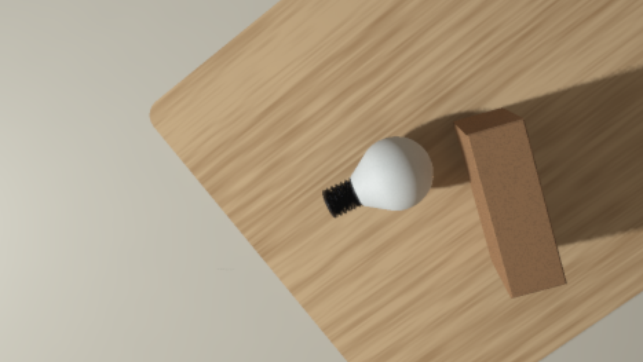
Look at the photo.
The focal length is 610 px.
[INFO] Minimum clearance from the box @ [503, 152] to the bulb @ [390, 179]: 0.018 m
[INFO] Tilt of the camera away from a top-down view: 14°
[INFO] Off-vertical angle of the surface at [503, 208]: 90°
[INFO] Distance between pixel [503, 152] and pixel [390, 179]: 0.056 m
